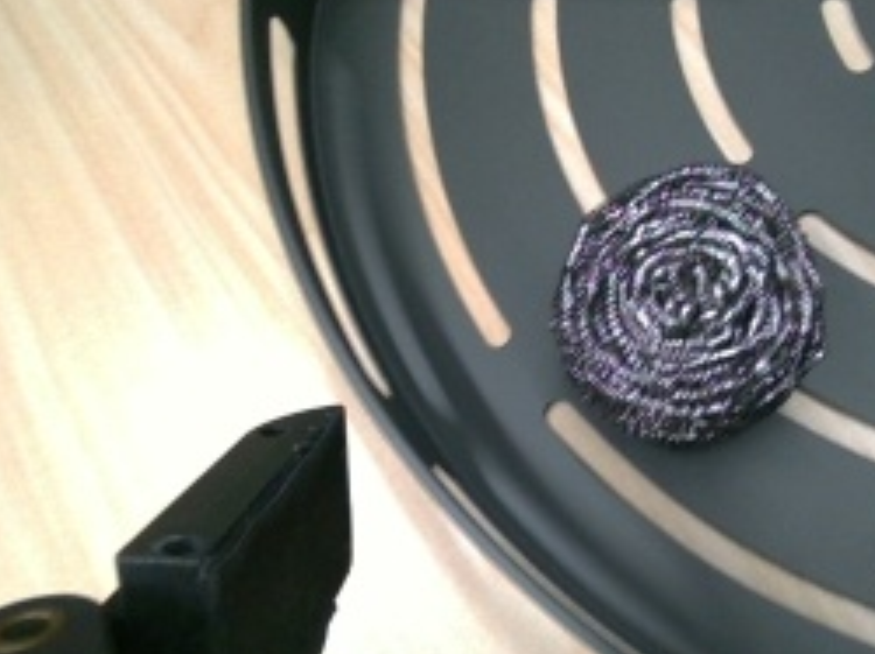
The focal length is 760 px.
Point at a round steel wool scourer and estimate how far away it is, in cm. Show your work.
Location: (687, 313)
Opposite edges: (564, 368), (805, 247)
Span in the image = √((805 - 564)² + (368 - 247)²) = 270 px
True span ≈ 5.5 cm
Distance = focal length × true span / span in the image = 760 × 5.5 / 270 = 15.5 cm
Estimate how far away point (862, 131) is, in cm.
19.6
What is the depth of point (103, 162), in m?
0.235
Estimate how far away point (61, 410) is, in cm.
21.9
